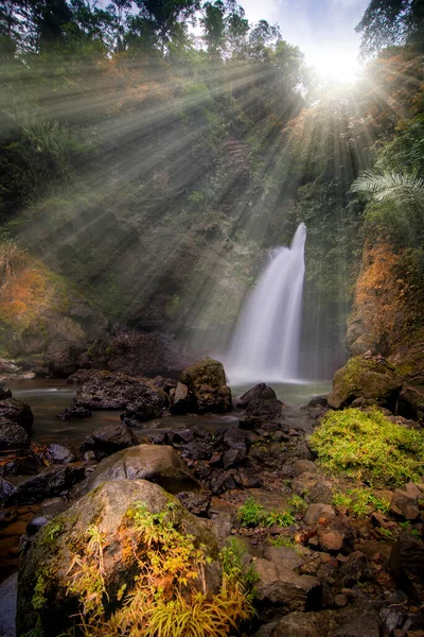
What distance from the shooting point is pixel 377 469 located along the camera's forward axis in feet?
14.8

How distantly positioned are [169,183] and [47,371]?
14.9 meters

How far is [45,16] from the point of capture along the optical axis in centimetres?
2219

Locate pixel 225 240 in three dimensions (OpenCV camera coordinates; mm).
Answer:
(958, -5634, 20688)

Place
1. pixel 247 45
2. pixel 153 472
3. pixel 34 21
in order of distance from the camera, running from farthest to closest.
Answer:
pixel 247 45, pixel 34 21, pixel 153 472

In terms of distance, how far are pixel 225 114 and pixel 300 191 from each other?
940cm

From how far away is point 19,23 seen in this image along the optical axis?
71.7 feet

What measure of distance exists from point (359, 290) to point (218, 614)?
1251 cm

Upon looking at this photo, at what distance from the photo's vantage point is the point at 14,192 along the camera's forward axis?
1739 centimetres

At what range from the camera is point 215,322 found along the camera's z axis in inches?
799

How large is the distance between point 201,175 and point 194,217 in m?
3.79

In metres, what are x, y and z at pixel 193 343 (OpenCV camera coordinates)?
(-1.33, 1.78, 20.45)

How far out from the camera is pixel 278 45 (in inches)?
1031

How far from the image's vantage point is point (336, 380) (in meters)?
8.47

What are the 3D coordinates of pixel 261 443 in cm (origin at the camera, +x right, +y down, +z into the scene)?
(112, 282, 647)

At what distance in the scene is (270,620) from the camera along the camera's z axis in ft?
7.12

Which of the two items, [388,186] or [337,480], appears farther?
[388,186]

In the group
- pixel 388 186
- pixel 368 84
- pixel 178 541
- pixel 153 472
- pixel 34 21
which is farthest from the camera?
pixel 34 21

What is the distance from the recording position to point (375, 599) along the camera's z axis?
2.35 m

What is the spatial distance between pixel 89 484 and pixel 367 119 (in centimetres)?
2089

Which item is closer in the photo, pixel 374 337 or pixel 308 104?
pixel 374 337

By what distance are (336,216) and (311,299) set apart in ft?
17.7

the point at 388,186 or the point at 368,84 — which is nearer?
the point at 388,186
